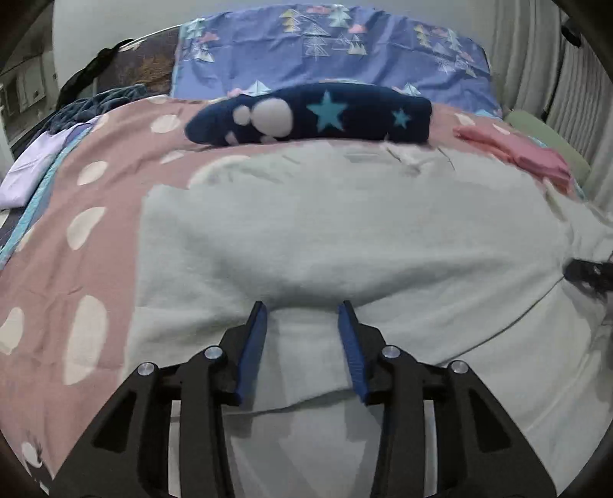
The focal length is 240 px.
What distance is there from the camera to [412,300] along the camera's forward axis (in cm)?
11.7

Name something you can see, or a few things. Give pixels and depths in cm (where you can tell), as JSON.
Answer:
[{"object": "pale grey-green garment", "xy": [345, 238], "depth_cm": 14.3}, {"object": "navy star-print garment", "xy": [314, 115], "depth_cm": 27.3}, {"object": "pink spotted bedspread", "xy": [96, 199]}]

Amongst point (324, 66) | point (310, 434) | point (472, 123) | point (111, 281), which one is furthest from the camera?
point (324, 66)

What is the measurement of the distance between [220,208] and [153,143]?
1.083ft

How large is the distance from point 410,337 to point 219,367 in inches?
3.51

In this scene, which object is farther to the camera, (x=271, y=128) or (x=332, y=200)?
(x=271, y=128)

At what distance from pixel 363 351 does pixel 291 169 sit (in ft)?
0.520

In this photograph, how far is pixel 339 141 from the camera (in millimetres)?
264

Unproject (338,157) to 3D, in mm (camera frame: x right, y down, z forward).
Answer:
(32, -83, 204)

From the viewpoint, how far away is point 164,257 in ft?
0.410

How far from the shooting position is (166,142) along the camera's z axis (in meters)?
0.342

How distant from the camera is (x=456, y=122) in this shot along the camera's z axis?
456mm

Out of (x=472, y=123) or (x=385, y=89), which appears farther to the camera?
(x=472, y=123)

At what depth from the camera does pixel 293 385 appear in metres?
0.090

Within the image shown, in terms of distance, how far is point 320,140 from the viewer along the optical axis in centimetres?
29.2

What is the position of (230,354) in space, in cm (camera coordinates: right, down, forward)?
(-2.8, 4.0, 8.0)

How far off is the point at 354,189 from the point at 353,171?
2.5cm

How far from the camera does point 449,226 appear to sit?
15.3 cm
